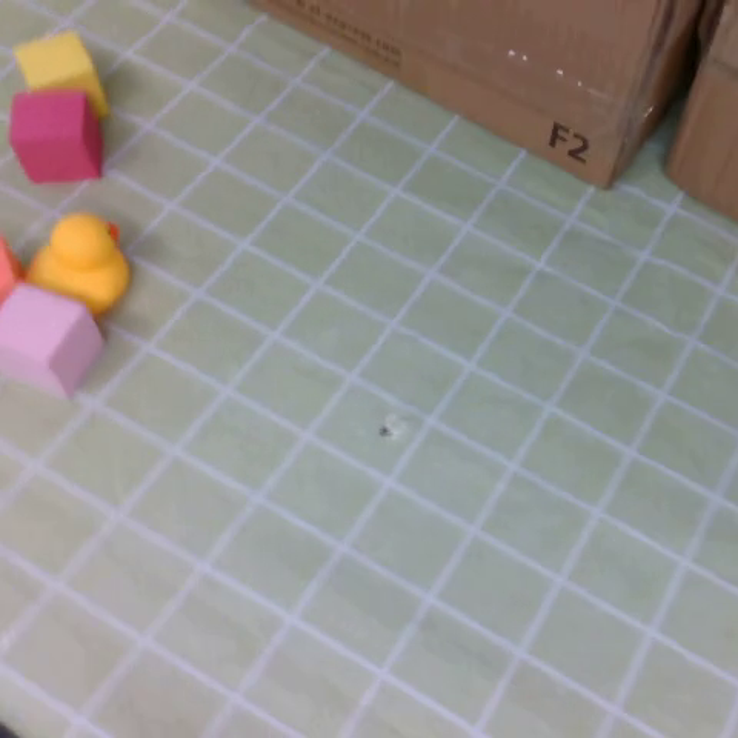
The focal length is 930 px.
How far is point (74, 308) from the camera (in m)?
0.441
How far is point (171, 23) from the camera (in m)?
0.588
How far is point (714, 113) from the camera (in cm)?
50.1
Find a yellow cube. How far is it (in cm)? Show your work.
Location: (56, 62)
Opposite edges: (35, 90), (94, 68)
Apparent span = sqrt((94 - 35)^2 + (90 - 68)^2) = 63 px
Physical span ≈ 3.3 cm
Depth = focal length * physical span / apparent span = 930 * 3.3 / 63 = 48.7 cm
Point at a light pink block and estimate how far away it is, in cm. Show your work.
Location: (49, 331)
Opposite edges: (31, 384), (61, 297)
Apparent span = sqrt((61 - 31)^2 + (384 - 297)^2) = 92 px
Physical span ≈ 4.5 cm
Depth = focal length * physical span / apparent span = 930 * 4.5 / 92 = 45.5 cm
